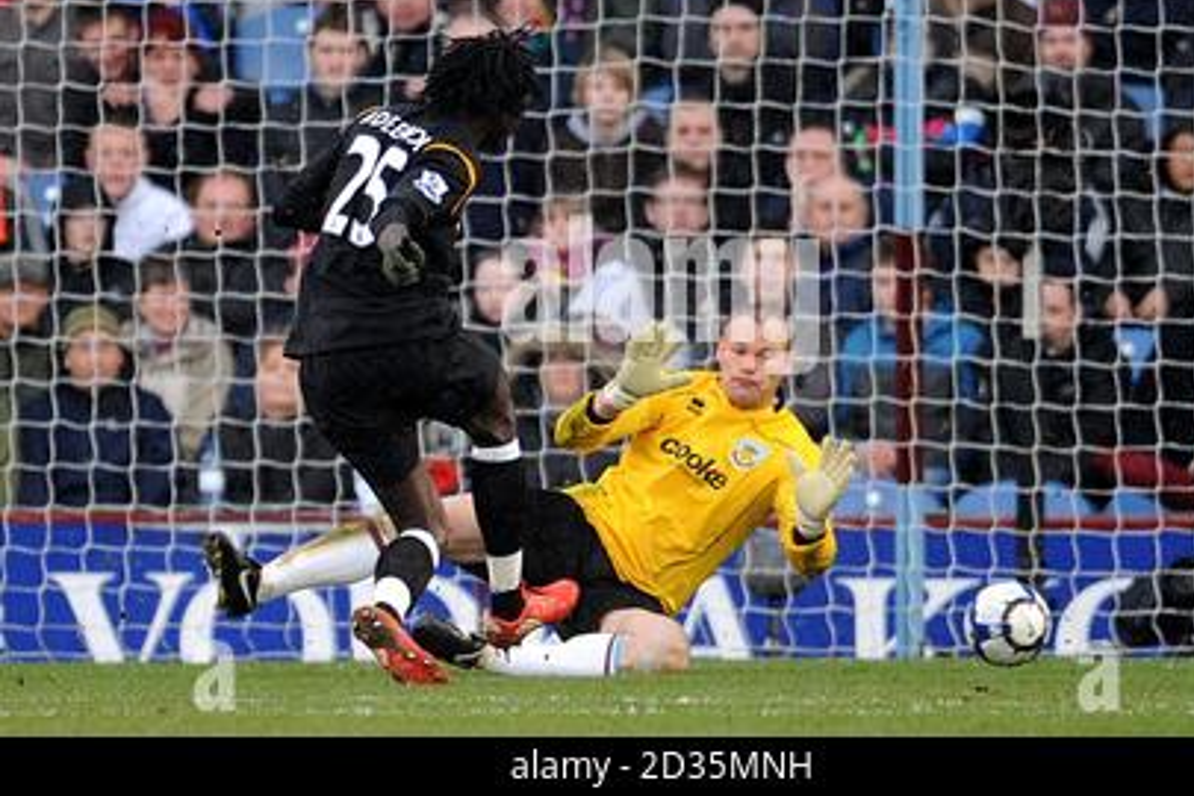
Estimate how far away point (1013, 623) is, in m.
10.383
